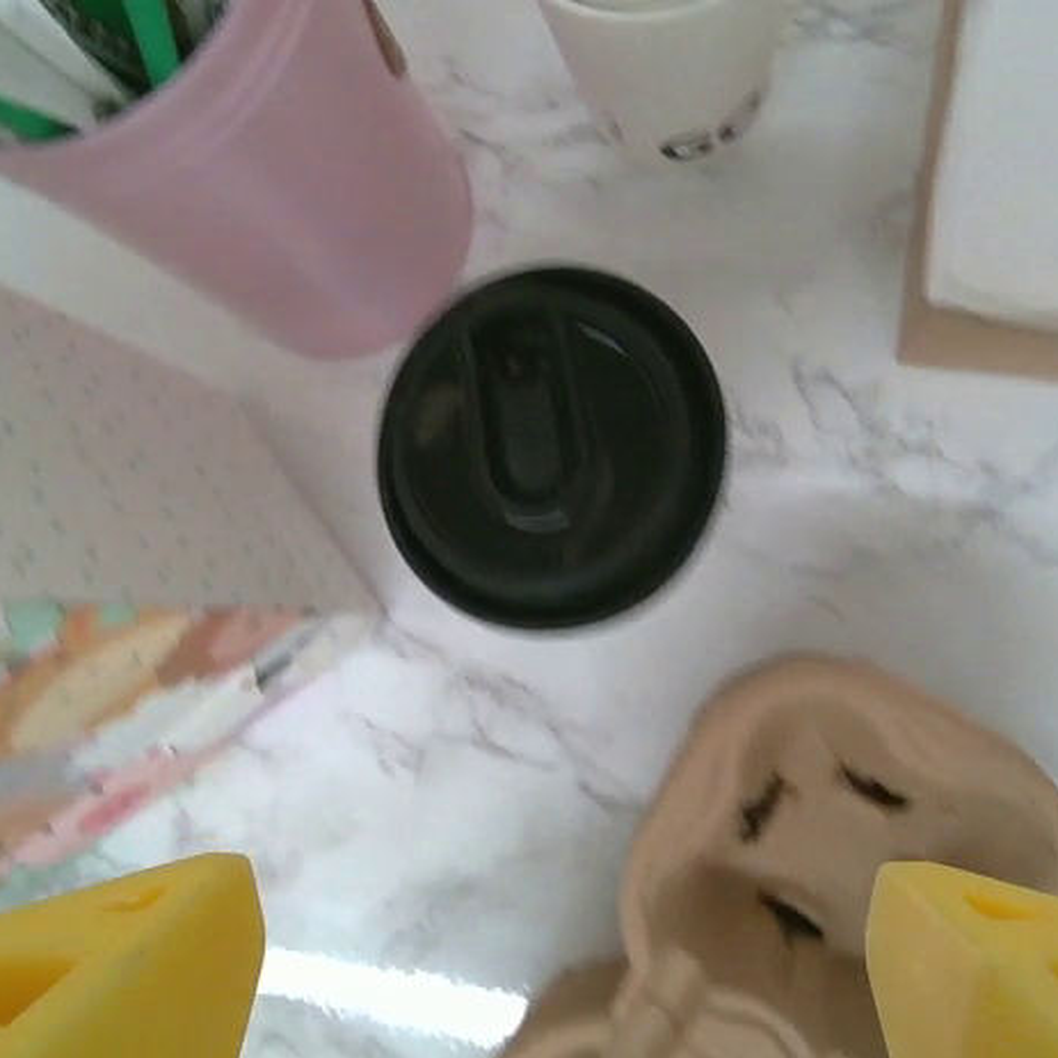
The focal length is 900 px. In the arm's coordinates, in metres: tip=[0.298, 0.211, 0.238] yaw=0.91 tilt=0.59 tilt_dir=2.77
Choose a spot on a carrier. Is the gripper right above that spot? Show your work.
Carrier: at (835, 892)
Going straight down, the gripper lands at: (672, 748)
Offset right in the image: about 0.045 m
Offset up in the image: about -0.046 m
Image right, in the arm's axes = (cos(yaw), sin(yaw)) = (cos(0.91), sin(0.91)) = (0.614, 0.790)
Image up, in the arm's axes = (-sin(yaw), cos(yaw)) = (-0.790, 0.614)
Move = offset right * image right + offset up * image up = 0.045 * (0.614, 0.790) + (-0.046) * (-0.790, 0.614) = (0.064, 0.007) m
Goal = tip + move = (0.298, 0.211) + (0.064, 0.007) = (0.362, 0.218) m
Length of the move = sqrt(0.064^2 + 0.007^2) = 0.064 m
Lined up (within 0.02 m)? 0.064 >= 0.02, so no
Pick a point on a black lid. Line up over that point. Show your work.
Black lid: at (551, 476)
Going straight down, the gripper lands at: (672, 748)
Offset right in the image: about -0.023 m
Offset up in the image: about 0.066 m
Image right, in the arm's axes = (cos(yaw), sin(yaw)) = (cos(0.91), sin(0.91)) = (0.614, 0.790)
Image up, in the arm's axes = (-sin(yaw), cos(yaw)) = (-0.790, 0.614)
Move = offset right * image right + offset up * image up = -0.023 * (0.614, 0.790) + 0.066 * (-0.790, 0.614) = (-0.066, 0.022) m
Goal = tip + move = (0.298, 0.211) + (-0.066, 0.022) = (0.232, 0.233) m
Length of the move = sqrt((-0.066)^2 + 0.022^2) = 0.070 m
Already lined up (within 0.02 m)? 0.070 >= 0.02, so no
